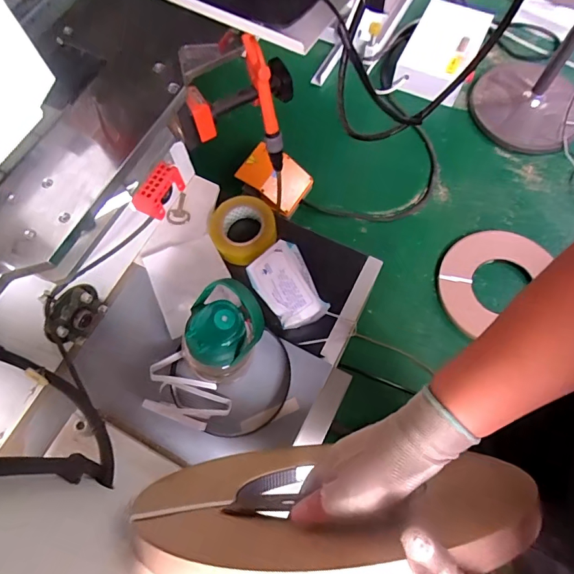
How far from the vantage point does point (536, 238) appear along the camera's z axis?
5.296ft

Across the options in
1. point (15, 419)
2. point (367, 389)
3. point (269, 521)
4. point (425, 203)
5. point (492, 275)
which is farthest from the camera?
point (425, 203)

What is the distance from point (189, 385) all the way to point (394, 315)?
3.052 ft

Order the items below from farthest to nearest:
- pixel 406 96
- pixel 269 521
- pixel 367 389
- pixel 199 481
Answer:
pixel 406 96
pixel 367 389
pixel 199 481
pixel 269 521

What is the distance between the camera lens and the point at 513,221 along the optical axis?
64.59 inches

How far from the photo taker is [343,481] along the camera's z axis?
0.336 m

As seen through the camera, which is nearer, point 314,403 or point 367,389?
point 314,403

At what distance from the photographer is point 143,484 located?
62.8cm

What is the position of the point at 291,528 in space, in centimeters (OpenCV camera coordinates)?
(0.4, 21.2, 37.0)

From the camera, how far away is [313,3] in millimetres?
361

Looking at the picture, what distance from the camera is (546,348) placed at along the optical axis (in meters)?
0.303

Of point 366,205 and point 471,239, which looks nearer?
point 471,239

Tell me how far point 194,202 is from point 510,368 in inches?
27.22

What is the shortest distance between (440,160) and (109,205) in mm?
1490

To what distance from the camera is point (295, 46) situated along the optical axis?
1.125 ft

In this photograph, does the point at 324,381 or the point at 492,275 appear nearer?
the point at 324,381

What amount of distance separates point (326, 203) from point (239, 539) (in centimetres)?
150.8

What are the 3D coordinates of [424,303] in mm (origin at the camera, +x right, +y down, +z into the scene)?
(487, 58, 1496)

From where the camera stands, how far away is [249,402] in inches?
28.29

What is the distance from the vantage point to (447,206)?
1.645 metres

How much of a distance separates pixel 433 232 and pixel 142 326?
1.190 metres

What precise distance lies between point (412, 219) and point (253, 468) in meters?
1.258

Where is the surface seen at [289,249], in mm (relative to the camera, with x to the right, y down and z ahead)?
(4, -67, 756)
